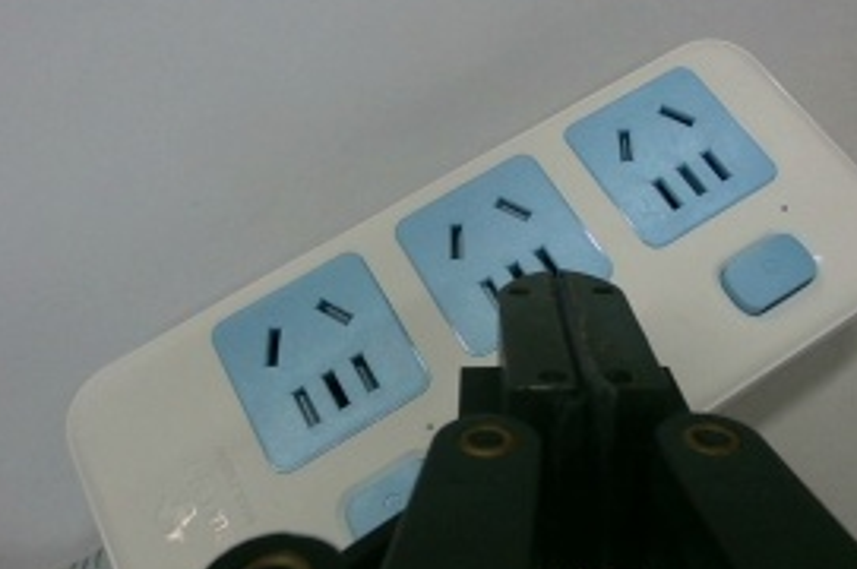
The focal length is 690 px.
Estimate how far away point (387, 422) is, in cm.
12.9
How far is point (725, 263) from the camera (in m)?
0.138
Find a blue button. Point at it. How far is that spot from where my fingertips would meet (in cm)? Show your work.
Where the fingertips would meet: at (558, 327), depth ≈ 11.4 cm
Blue button: at (770, 273), depth ≈ 13.6 cm
Ahead = object depth - fingertip depth = 13.6 - 11.4 = 2.2 cm
Right of the fingertips ≈ 4.4 cm
Down from the fingertips ≈ -0.9 cm
Distance = √(ahead² + right² + down²) = √(2.2² + 4.4² + (-0.9)²) = 5.0 cm
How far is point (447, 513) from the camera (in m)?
0.060
